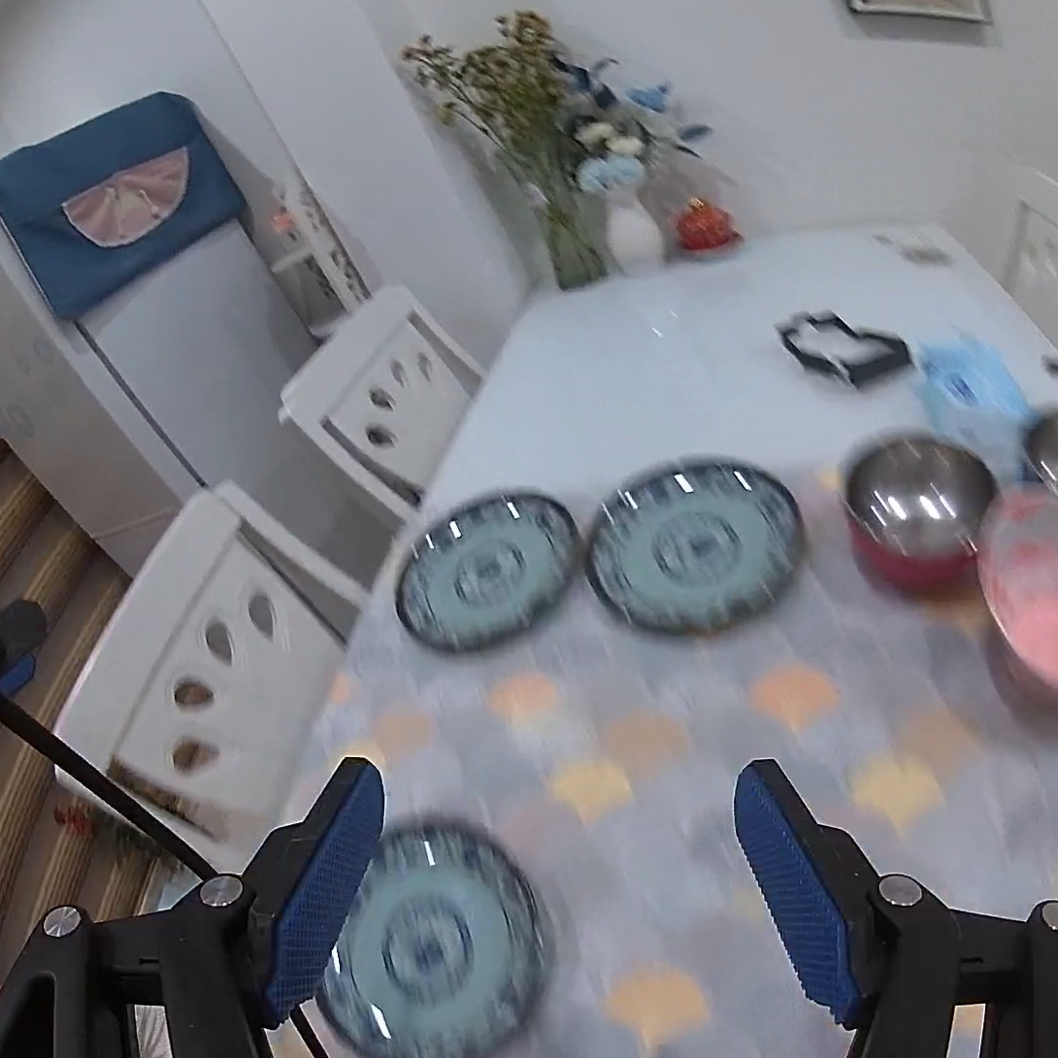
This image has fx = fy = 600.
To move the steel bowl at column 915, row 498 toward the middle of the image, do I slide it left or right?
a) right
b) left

b

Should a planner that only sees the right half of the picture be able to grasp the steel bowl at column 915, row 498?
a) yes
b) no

a

